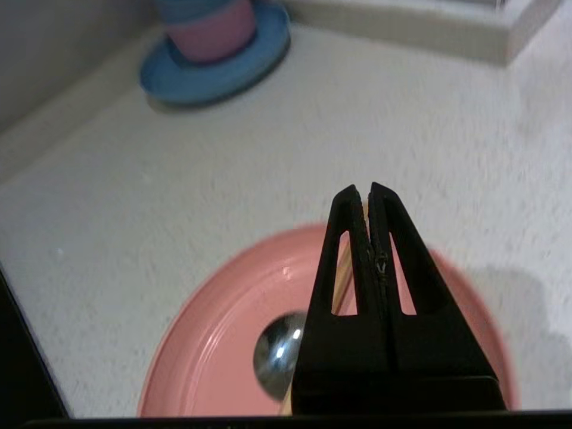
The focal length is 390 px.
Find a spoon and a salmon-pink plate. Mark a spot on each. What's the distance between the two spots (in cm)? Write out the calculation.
Spoon: at (277, 355), depth ≈ 23.3 cm
Salmon-pink plate: at (218, 351), depth ≈ 24.8 cm
Gap in the image plane ≈ 4.0 cm
Depth gap = 24.8 − 23.3 = 1.5 cm
Straight-line distance = √(gap in the image plane² + depth gap²) = √(4.0² + 1.5²) = 4.3 cm
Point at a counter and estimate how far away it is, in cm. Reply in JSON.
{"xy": [426, 136], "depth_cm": 30.7}
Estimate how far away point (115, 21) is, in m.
0.528
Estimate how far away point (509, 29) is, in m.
0.304
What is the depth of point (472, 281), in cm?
22.9
